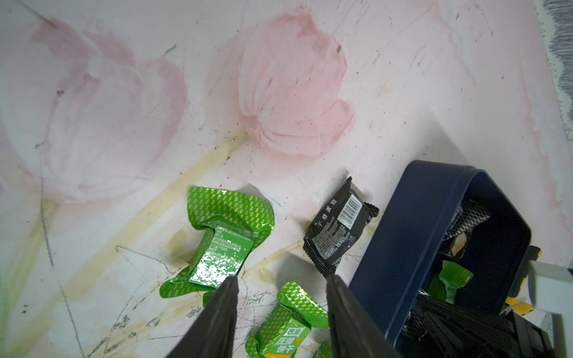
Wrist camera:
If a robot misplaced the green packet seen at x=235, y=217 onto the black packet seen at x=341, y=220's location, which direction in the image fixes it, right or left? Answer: left
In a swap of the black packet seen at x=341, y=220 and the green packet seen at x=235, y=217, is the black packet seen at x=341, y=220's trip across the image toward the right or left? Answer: left
